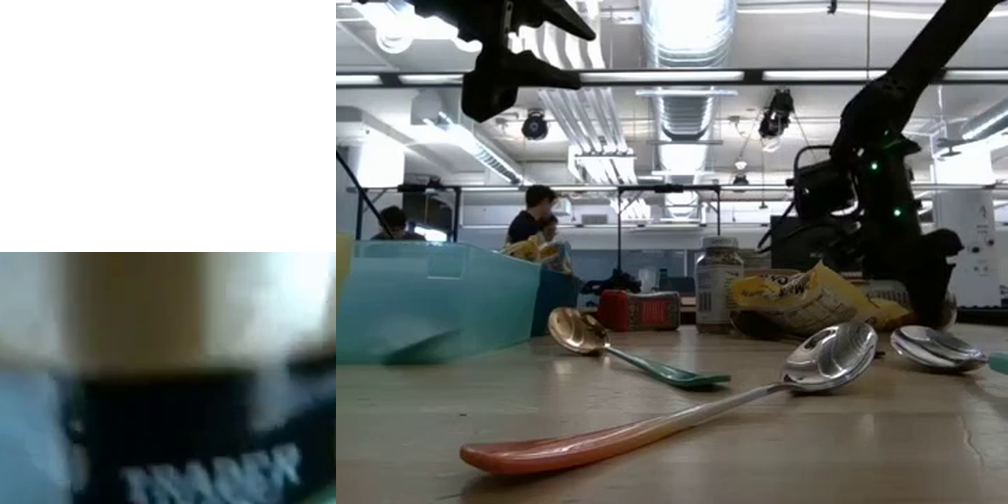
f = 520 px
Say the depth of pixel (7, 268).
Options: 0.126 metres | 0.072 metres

0.072 metres

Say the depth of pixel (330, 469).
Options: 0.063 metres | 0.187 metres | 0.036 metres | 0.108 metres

0.063 metres

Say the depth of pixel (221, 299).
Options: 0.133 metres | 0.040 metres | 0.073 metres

0.073 metres

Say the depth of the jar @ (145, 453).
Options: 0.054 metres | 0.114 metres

0.054 metres

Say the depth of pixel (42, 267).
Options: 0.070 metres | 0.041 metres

0.070 metres

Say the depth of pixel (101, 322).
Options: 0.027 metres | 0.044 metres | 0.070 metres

0.070 metres

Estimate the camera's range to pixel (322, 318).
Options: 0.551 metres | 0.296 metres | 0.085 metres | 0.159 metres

0.085 metres

